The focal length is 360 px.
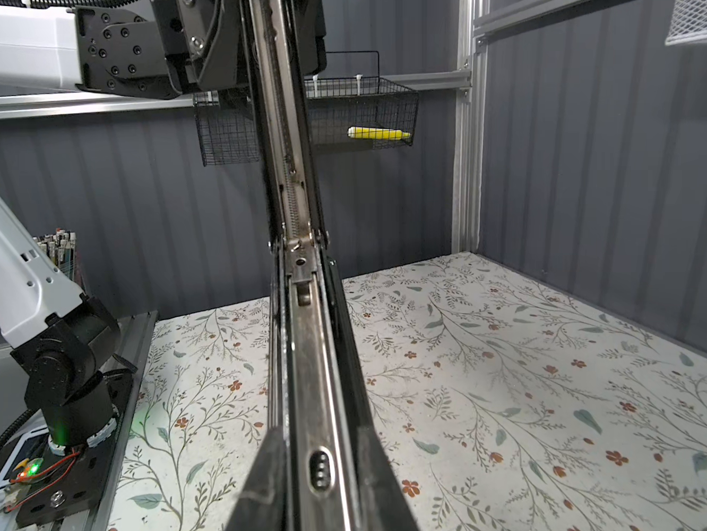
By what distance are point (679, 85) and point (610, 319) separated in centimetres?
31.6

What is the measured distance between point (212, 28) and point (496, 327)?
54.6 cm

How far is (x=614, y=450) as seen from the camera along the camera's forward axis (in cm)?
38.3

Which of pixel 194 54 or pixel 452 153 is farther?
pixel 452 153

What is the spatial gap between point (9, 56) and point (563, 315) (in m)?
0.741

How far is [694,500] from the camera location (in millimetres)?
340

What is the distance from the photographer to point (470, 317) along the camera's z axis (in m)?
0.621

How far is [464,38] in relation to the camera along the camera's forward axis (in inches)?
30.52

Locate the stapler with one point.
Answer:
(312, 373)

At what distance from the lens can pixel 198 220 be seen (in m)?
0.680

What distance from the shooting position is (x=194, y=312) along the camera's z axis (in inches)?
28.74

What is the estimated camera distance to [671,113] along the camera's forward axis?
20.32 inches

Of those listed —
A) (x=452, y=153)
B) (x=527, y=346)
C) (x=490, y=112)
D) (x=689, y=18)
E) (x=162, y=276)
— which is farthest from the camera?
(x=452, y=153)

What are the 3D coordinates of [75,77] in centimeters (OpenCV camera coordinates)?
(-22.1, -14.0, 25.8)

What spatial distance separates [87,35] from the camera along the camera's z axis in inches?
9.74

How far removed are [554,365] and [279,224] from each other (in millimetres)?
504

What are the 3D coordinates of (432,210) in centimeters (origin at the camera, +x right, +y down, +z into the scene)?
(18.8, -12.8, 88.8)

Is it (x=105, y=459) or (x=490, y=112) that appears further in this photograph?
(x=490, y=112)
